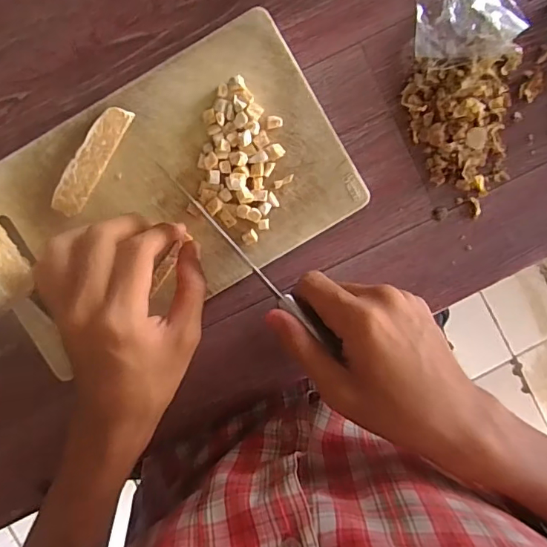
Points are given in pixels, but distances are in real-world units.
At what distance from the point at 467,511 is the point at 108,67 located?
0.330m

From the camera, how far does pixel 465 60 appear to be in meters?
0.310

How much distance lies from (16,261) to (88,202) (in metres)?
0.059

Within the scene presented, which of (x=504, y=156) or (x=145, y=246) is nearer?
(x=145, y=246)

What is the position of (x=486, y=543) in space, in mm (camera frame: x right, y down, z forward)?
(94, 119, 240)

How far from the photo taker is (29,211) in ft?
0.990

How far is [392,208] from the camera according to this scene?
0.336 meters

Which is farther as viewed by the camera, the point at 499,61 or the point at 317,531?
the point at 499,61

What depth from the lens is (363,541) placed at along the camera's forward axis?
23.8 cm

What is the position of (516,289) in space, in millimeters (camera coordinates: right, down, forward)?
(548, 22, 1157)

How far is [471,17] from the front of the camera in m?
0.304

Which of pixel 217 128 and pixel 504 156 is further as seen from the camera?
pixel 504 156

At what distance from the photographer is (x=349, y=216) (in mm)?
330

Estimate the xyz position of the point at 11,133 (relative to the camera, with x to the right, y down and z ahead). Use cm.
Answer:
(-17.8, -9.6, 30.0)

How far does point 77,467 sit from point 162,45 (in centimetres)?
27.5

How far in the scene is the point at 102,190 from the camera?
30.2 cm

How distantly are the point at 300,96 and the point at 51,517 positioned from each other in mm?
316

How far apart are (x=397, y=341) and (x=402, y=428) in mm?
48

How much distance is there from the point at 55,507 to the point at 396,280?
270 mm

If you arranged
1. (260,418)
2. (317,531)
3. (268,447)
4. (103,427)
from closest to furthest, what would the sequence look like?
(317,531) < (103,427) < (268,447) < (260,418)

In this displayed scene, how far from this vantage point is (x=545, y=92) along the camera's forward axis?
0.328 metres

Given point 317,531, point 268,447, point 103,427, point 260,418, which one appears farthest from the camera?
point 260,418

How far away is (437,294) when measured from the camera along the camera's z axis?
35.0 centimetres
